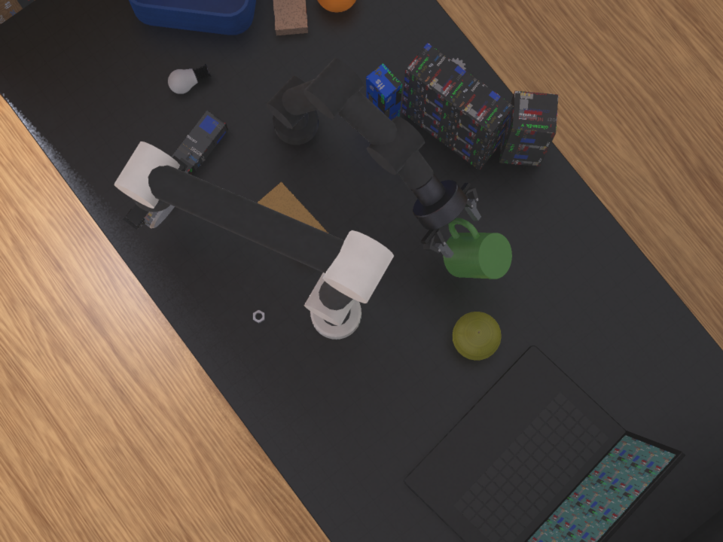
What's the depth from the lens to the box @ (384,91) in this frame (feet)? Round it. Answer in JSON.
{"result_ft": 7}

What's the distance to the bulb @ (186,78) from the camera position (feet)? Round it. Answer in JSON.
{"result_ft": 7}

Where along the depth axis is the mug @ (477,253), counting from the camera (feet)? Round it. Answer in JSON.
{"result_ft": 7}

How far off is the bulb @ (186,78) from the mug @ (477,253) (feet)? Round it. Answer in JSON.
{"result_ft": 2}

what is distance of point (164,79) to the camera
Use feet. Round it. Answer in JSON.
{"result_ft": 7}

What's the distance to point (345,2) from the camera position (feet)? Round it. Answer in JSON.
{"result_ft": 7}

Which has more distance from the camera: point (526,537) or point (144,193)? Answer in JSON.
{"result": "point (526,537)"}

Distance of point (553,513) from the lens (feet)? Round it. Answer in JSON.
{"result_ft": 7}

